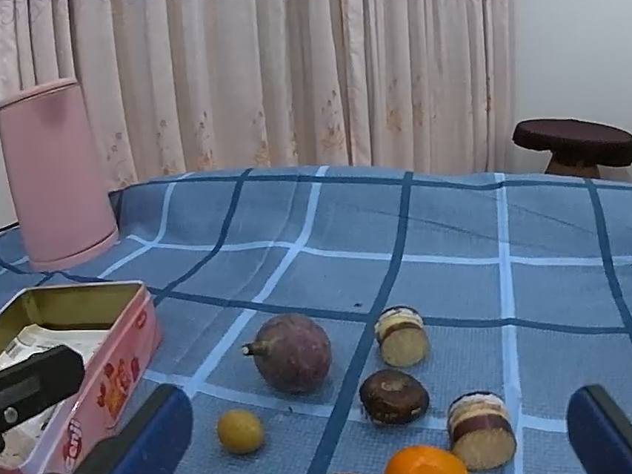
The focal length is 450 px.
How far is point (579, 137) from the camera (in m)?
1.887
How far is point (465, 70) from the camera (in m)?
2.106
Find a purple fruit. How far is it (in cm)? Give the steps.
Pixel: (289, 350)
Edges: (263, 324), (321, 382)
Size in the image = √((321 - 263)² + (382 - 324)²) = 82 px
True size ≈ 5.0 cm
Depth = focal length × true size / size in the image = 450 × 5.0 / 82 = 27.4 cm
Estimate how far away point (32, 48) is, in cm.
77.1
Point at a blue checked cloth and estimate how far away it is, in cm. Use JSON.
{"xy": [524, 273], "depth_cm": 39.9}
